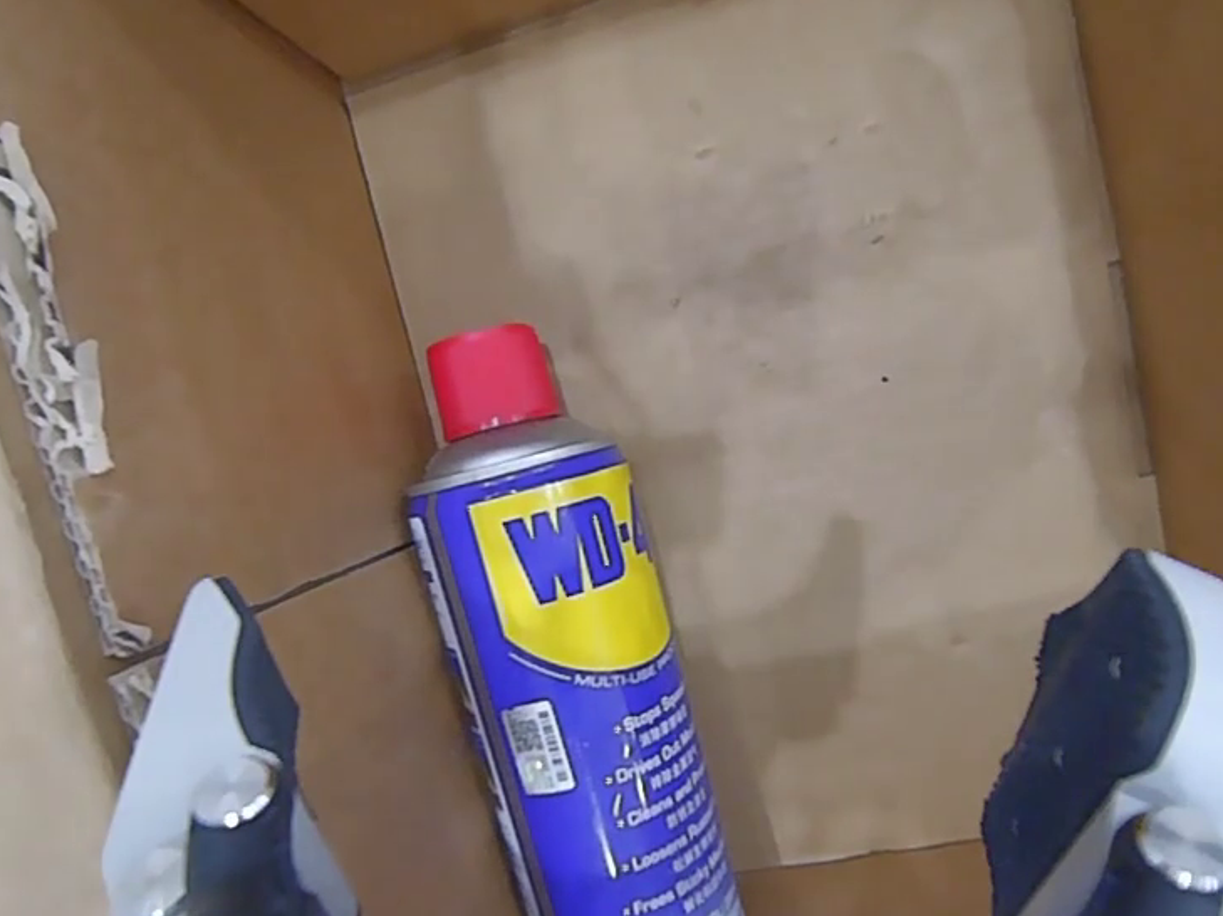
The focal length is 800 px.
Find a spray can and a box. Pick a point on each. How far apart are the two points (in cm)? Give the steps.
Spray can: pixel (525, 515), depth ~ 20.5 cm
Box: pixel (1173, 121), depth ~ 18.9 cm
Difference across the image ~ 18.9 cm
Depth difference = 20.5 - 18.9 = 1.6 cm
Straight-line distance = sqrt(difference across the image**2 + depth difference**2) = sqrt(18.9**2 + 1.6**2) = 19.0 cm
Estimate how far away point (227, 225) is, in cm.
17.6
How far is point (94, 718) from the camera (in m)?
0.123
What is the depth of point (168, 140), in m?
0.162
